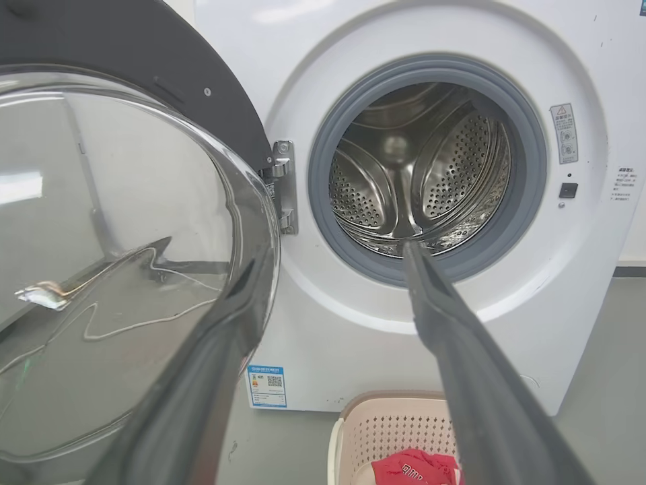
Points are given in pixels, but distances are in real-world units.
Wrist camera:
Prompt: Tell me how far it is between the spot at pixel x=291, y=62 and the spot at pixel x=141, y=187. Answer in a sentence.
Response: As the crow flies, the spot at pixel x=291, y=62 to the spot at pixel x=141, y=187 is 24.6 centimetres.

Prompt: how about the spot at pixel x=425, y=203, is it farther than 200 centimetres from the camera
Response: no

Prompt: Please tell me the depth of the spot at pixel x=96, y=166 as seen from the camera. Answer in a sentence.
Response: The camera is separated from the spot at pixel x=96, y=166 by 25.2 centimetres.

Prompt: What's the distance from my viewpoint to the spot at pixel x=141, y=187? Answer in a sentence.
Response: The picture puts the spot at pixel x=141, y=187 at a depth of 28.0 centimetres.

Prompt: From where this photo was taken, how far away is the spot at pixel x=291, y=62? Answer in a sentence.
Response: The z-distance from the camera to the spot at pixel x=291, y=62 is 40.8 centimetres.

